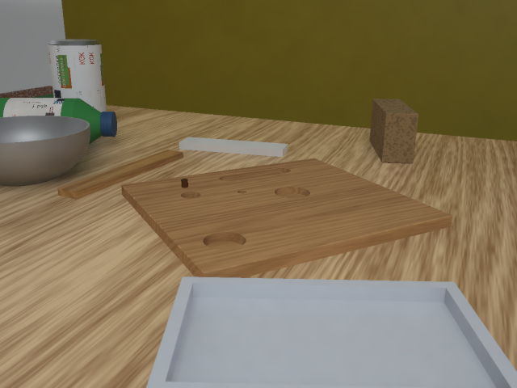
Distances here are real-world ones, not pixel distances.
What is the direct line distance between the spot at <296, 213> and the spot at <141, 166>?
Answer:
8.1 inches
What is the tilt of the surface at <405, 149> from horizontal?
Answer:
90°
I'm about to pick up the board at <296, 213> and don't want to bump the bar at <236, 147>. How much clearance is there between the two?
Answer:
2.0 inches
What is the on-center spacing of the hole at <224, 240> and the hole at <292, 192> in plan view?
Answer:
4.6 inches
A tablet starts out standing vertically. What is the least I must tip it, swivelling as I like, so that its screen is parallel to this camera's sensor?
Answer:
19°
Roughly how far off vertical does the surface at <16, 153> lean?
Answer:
6°
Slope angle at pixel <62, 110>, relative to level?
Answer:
47°
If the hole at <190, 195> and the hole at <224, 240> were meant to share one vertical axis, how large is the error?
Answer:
3.9 inches
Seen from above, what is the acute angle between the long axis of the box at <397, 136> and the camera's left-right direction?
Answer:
86°
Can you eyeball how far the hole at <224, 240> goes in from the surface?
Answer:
0.3 inches
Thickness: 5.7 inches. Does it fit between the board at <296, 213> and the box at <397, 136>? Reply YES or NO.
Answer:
NO
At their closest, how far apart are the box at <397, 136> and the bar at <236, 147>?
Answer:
4.2 inches
